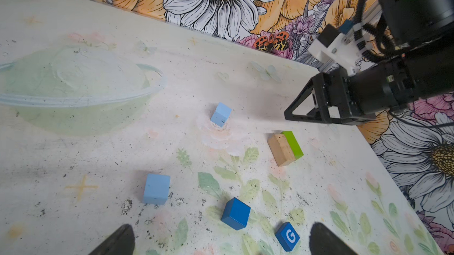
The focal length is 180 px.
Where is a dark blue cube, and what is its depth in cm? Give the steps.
Position in the image: (235, 213)
Edges: (229, 225), (243, 203)
Size in the image = √((243 - 229)² + (225 - 203)²) = 26 px
True size ≈ 3.8 cm
Depth = focal length × true size / size in the image = 180 × 3.8 / 26 = 26.3 cm
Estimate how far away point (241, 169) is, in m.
0.35
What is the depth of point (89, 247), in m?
0.20
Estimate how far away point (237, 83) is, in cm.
49.3
